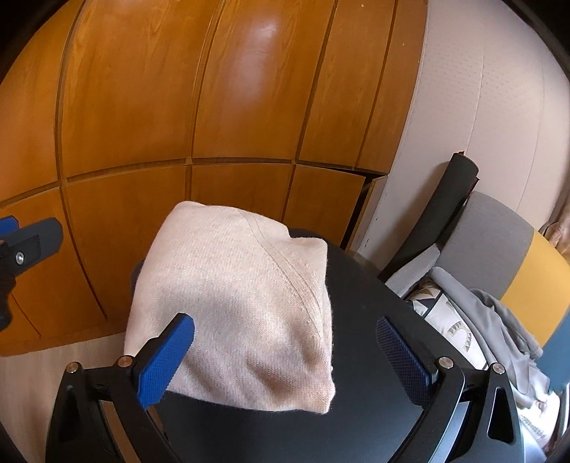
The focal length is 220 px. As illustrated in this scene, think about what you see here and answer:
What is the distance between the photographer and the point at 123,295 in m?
0.565

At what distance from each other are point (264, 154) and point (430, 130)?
0.938 m

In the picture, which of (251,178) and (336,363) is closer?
(336,363)

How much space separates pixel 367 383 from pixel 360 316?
158 mm

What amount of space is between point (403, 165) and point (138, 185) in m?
1.246

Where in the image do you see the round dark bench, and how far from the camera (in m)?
[360,321], 0.429 m

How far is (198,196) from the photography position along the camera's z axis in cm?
56.2

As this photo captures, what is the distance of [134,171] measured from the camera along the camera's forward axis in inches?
16.42

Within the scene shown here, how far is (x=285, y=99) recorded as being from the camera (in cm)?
53.1

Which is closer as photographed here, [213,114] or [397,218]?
[213,114]

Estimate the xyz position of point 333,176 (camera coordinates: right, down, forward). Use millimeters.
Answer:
(196, -286, 813)

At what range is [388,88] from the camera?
0.697 metres

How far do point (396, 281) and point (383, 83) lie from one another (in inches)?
32.52

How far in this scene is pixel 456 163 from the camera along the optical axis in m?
0.732

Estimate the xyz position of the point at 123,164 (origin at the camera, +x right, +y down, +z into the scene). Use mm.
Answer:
(-381, -204, 388)

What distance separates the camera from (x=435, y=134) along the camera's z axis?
0.827 m

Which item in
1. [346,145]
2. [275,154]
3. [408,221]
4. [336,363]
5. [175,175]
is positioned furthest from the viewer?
[408,221]

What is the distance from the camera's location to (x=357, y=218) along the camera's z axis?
1054 millimetres

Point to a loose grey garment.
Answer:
[499, 321]
